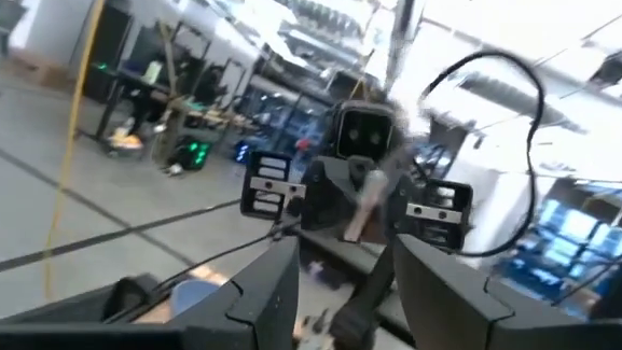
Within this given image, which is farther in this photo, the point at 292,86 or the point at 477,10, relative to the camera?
the point at 292,86

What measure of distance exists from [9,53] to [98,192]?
279.3 centimetres

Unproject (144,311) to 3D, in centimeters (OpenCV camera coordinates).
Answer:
(-29.8, 24.6, 61.6)

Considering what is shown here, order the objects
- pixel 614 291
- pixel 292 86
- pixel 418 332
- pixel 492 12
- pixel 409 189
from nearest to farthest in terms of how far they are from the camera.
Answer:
pixel 418 332
pixel 409 189
pixel 614 291
pixel 492 12
pixel 292 86

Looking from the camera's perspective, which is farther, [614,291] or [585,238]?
[585,238]

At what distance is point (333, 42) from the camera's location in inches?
195.47

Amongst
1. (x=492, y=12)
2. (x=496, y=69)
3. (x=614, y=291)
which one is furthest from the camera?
(x=496, y=69)

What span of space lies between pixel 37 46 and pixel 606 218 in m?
7.516

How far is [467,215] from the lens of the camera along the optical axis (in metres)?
0.277

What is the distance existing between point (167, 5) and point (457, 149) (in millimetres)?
4400

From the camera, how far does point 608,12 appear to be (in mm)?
2828

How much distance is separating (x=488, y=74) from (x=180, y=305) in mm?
4542

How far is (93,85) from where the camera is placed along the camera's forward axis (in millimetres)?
4691

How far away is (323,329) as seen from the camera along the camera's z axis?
2.657 feet

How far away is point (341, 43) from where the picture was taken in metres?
4.953

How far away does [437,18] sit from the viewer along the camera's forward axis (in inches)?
150.89

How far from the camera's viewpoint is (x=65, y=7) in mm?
4547

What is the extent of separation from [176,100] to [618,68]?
473.3 centimetres

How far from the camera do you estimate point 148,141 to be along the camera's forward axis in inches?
176.20

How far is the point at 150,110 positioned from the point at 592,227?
5768 millimetres

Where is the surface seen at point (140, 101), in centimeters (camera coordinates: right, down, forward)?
(-213.5, -91.6, 438.8)

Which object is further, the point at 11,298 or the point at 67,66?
the point at 67,66

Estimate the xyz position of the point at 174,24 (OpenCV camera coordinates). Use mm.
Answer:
(-1886, -2076, 4847)
